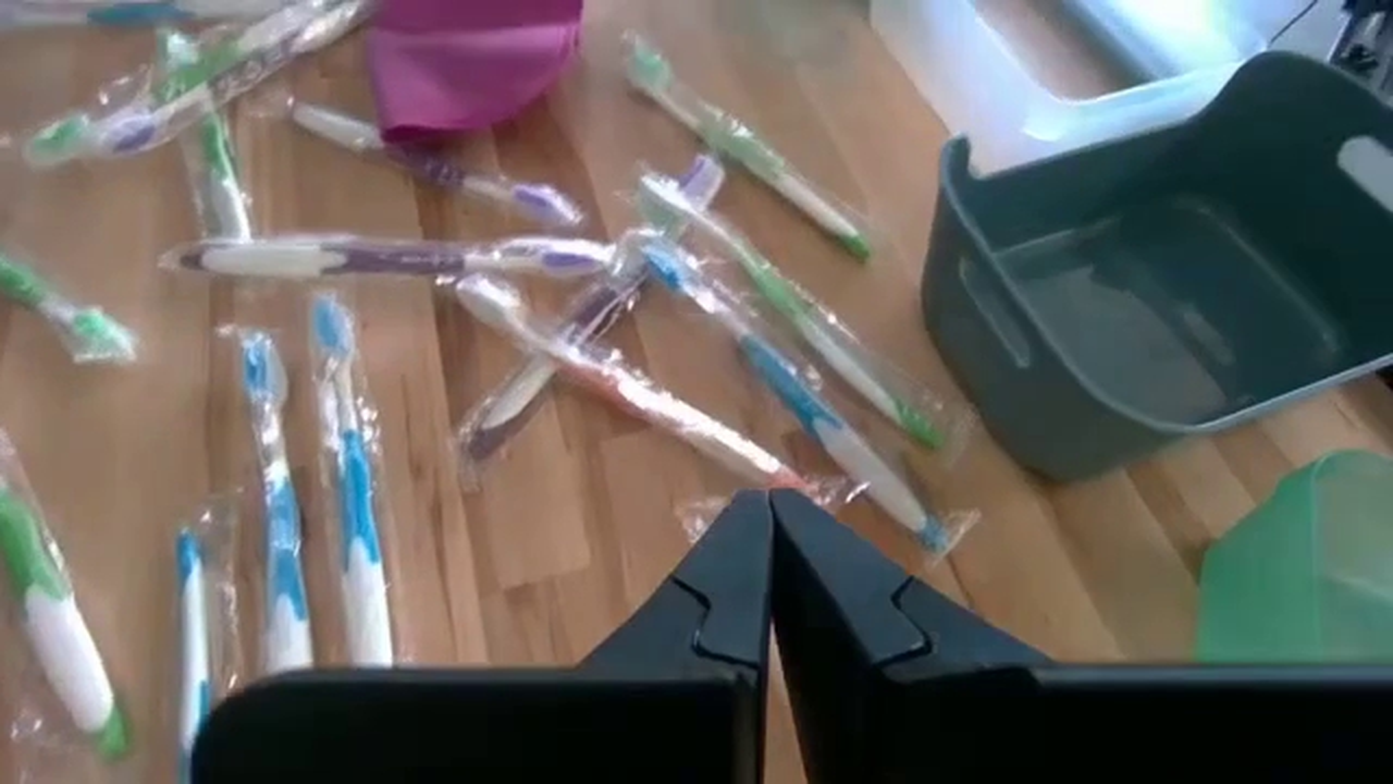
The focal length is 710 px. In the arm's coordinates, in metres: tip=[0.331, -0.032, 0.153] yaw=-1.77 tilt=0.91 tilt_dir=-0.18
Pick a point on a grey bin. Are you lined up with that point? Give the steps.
Grey bin: pixel (1159, 275)
Spot straight below the gripper: (752, 689)
Gap right in the image ≈ 0.202 m
Gap up in the image ≈ 0.189 m
Image right, in the arm's axes = (cos(yaw), sin(yaw)) = (cos(-1.77), sin(-1.77)) = (-0.198, -0.980)
Image up, in the arm's axes = (-sin(yaw), cos(yaw)) = (0.980, -0.198)
Move = gap right × image right + gap up × image up = 0.202 × (-0.198, -0.980) + 0.189 × (0.980, -0.198) = (0.145, -0.235) m
Goal = tip + move = (0.331, -0.032) + (0.145, -0.235) = (0.476, -0.267) m
Distance to move = √(0.145² + (-0.235)²) = 0.276 m
Lined up (within 0.02 m)? 0.276 ≥ 0.02, so no
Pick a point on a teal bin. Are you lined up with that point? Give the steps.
Teal bin: pixel (1298, 567)
Spot straight below the gripper: (752, 689)
Gap right in the image ≈ 0.170 m
Gap up in the image ≈ 0.029 m
Image right, in the arm's axes = (cos(yaw), sin(yaw)) = (cos(-1.77), sin(-1.77)) = (-0.198, -0.980)
Image up, in the arm's axes = (-sin(yaw), cos(yaw)) = (0.980, -0.198)
Move = gap right × image right + gap up × image up = 0.170 × (-0.198, -0.980) + 0.029 × (0.980, -0.198) = (-0.005, -0.172) m
Goal = tip + move = (0.331, -0.032) + (-0.005, -0.172) = (0.326, -0.204) m
Distance to move = √((-0.005)² + (-0.172)²) = 0.172 m
Lined up (within 0.02 m)? 0.172 ≥ 0.02, so no
